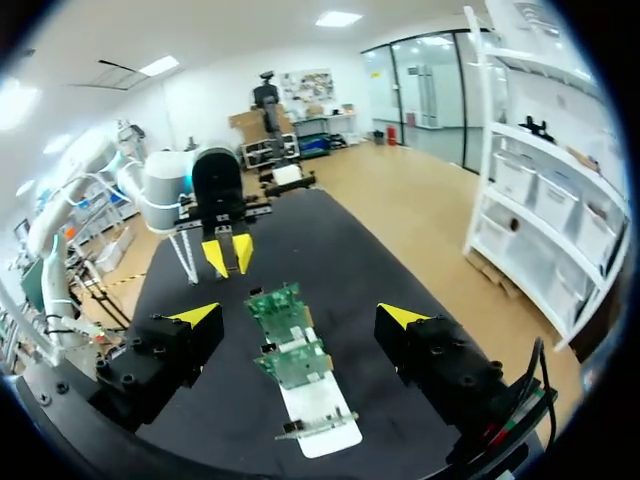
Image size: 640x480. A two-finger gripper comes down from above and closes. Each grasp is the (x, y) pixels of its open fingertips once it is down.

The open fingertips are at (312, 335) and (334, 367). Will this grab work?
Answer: Yes

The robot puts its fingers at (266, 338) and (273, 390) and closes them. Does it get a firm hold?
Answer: Yes

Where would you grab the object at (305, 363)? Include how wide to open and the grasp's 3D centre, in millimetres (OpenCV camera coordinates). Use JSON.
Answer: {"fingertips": [[256, 365], [331, 349]], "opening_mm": 77, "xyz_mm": [-13, 124, 181]}

